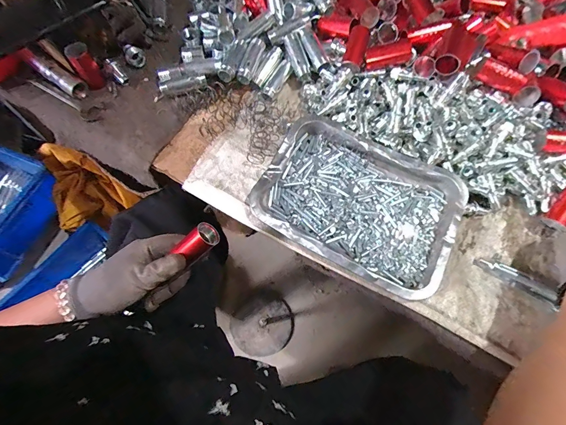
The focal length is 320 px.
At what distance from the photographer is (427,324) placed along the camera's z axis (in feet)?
1.276

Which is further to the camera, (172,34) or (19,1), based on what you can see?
(172,34)

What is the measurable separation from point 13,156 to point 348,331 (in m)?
1.036

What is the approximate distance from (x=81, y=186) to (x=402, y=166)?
31.38 inches

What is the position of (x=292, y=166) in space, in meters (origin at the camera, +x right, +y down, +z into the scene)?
(0.014, -0.065, 0.448)

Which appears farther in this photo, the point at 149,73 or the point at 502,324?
the point at 149,73

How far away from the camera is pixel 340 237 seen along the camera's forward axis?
0.411 metres

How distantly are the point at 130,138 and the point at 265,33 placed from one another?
0.264 metres

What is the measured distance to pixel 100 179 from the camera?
33.50 inches

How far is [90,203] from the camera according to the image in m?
0.865

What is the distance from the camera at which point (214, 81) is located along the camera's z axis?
0.485m

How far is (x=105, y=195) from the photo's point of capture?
2.876 feet

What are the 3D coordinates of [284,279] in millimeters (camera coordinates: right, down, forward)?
(4, 207, 978)

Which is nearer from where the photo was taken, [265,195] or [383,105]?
[265,195]

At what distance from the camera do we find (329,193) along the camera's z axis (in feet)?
1.416

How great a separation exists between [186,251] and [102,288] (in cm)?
9.9

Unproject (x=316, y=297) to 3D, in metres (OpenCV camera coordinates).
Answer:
(0.100, 0.257, 0.951)

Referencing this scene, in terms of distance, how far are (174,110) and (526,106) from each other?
1.661 ft

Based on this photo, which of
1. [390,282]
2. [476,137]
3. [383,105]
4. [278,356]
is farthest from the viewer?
[278,356]

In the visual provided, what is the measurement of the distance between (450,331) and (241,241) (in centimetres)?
68.9

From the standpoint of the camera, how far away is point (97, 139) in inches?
17.56

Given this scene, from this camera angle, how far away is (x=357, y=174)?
1.483 ft

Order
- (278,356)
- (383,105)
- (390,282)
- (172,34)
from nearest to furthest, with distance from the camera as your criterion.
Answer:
(390,282), (383,105), (172,34), (278,356)
